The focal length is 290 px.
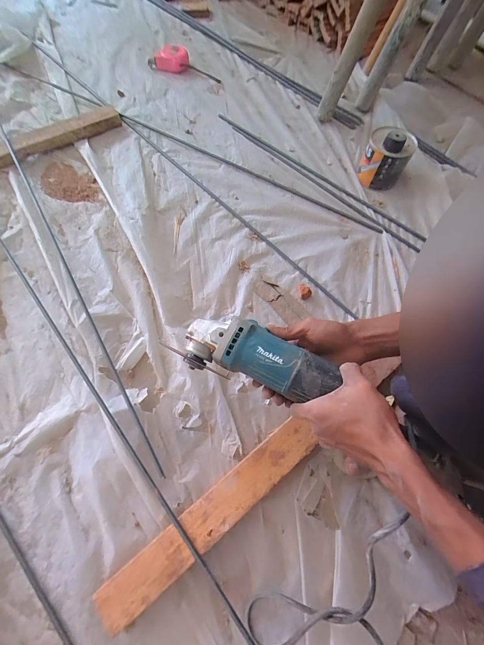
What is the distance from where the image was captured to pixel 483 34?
2.834ft

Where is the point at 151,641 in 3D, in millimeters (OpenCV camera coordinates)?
(-112, 397, 361)

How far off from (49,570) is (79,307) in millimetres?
389

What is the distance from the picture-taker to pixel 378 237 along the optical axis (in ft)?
2.07

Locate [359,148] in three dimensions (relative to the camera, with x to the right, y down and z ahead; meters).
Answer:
(0.289, -0.429, 0.714)

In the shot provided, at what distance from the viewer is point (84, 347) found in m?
0.52

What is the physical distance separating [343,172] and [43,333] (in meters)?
0.74

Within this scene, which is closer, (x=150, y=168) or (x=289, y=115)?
(x=150, y=168)

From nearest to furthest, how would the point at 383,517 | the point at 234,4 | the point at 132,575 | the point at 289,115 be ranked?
the point at 132,575, the point at 383,517, the point at 289,115, the point at 234,4

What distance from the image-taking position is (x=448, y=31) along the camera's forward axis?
818 millimetres

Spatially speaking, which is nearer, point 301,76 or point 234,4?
point 301,76

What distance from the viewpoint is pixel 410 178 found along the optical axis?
2.225 feet

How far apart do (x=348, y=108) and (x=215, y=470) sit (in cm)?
97.4

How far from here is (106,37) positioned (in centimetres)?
97.8

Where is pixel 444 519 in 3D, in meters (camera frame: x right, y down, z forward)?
(0.157, 0.153, 0.225)

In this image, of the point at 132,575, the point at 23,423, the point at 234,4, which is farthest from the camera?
the point at 234,4

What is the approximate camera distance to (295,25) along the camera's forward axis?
1.00 metres

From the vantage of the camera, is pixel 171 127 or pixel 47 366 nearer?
pixel 47 366

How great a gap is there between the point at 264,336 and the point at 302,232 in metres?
0.37

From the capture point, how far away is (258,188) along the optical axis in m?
0.69

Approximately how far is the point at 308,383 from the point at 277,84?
37.51 inches

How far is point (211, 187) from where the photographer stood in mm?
688

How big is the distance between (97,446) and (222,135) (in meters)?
0.76
